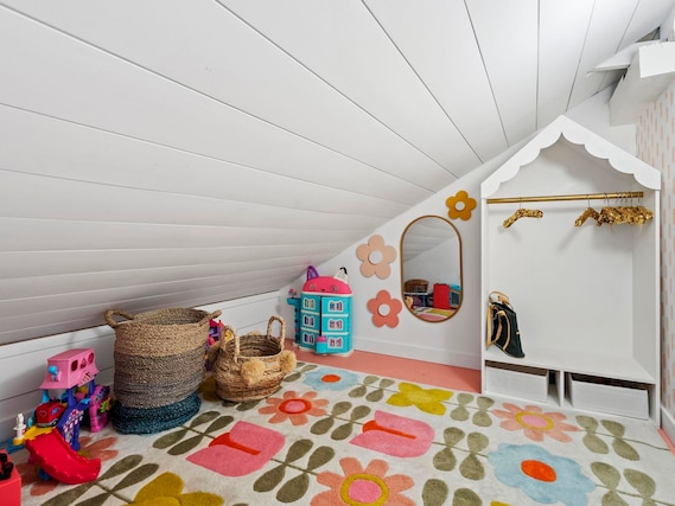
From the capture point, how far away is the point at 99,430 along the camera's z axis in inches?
69.1

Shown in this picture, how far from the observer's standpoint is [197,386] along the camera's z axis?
75.9 inches

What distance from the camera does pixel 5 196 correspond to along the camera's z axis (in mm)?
860

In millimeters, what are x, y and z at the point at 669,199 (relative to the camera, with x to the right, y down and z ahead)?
(1653, -265, 1697)

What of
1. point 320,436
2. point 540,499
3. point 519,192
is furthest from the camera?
point 519,192

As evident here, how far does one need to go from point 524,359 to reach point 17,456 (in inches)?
104

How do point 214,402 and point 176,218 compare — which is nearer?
point 176,218

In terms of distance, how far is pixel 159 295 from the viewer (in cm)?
208

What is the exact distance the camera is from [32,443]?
55.8 inches

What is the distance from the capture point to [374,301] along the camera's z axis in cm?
294

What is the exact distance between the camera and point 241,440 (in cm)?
164

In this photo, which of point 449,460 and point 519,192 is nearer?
point 449,460

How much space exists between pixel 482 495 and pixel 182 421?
1.46 meters

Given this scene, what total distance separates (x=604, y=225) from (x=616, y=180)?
0.28 m

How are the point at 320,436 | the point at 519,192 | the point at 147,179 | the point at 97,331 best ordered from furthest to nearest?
the point at 519,192 > the point at 97,331 > the point at 320,436 > the point at 147,179

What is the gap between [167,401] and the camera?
1773 mm

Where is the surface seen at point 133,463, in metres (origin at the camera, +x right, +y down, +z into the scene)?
(-0.88, 0.91, 1.47)

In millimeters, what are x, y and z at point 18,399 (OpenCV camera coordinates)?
(-1590, 734, 1706)

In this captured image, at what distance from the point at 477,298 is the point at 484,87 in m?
1.54

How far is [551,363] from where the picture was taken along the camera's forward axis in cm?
200

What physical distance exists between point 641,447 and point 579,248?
1.14 m

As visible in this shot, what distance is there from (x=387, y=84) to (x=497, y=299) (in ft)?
5.81
